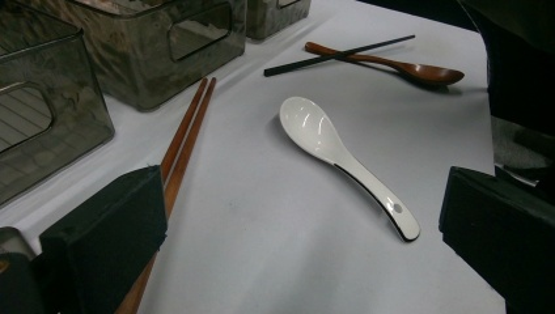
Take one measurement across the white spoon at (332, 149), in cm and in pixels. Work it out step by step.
Real size ≈ 13.4 cm
Endpoints: (284, 101), (418, 235)
Size in pixels = √((418 - 284)² + (235 - 101)²) = 190 px
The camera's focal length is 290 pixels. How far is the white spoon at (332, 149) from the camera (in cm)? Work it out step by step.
Distance = focal length × real size / size in pixels = 290 × 13.4 / 190 = 20.5 cm
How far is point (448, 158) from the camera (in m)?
0.239
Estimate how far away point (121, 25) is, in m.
0.181
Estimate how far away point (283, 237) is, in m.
0.169
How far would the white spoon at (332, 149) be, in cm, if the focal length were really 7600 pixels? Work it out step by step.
Distance = focal length × real size / size in pixels = 7600 × 13.4 / 190 = 536.0 cm
